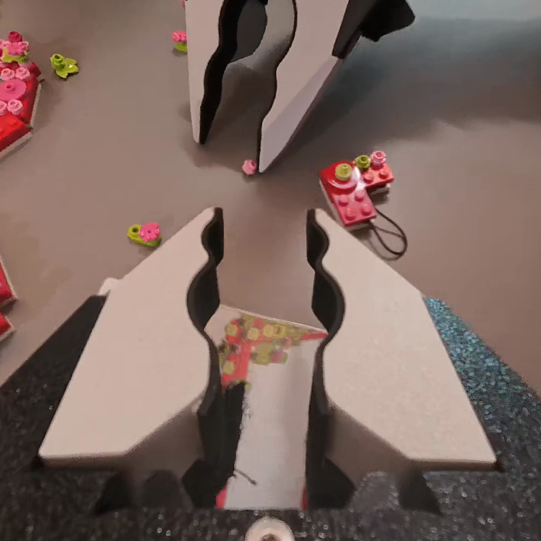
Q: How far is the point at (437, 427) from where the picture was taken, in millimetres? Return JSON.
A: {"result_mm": 69}
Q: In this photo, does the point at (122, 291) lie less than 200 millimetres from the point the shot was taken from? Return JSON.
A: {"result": true}
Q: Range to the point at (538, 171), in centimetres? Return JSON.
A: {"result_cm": 21.7}
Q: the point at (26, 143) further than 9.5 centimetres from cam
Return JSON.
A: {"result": true}
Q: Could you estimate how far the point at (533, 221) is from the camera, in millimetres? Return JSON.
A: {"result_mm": 204}
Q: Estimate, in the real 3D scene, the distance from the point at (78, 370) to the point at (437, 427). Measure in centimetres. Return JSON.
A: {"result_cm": 6.3}
